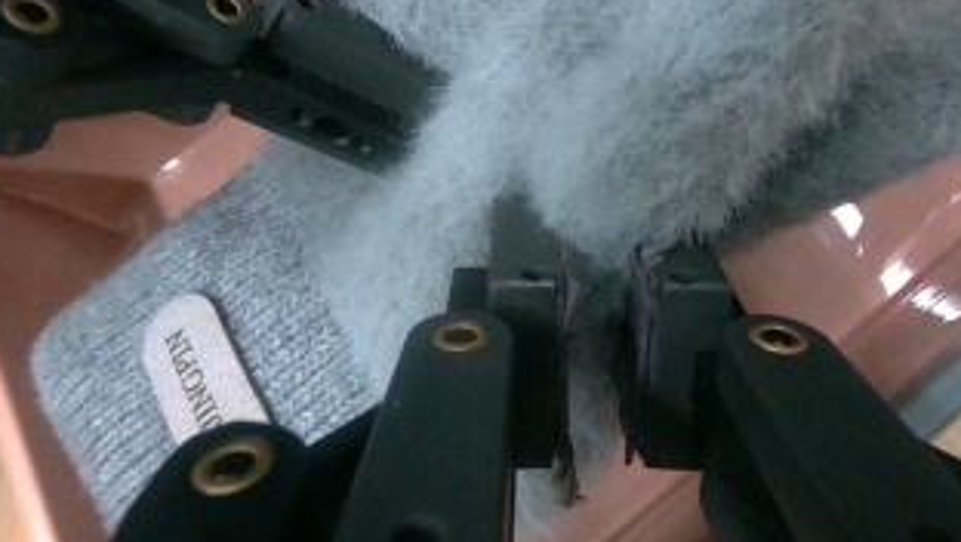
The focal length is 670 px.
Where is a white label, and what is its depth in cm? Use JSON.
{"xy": [192, 368], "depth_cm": 10.9}
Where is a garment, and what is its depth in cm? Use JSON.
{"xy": [663, 20], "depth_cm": 8.0}
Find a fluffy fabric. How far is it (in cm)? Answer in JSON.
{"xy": [596, 355], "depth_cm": 9.0}
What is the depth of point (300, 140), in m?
0.090
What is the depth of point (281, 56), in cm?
9.9
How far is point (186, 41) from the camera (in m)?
0.086
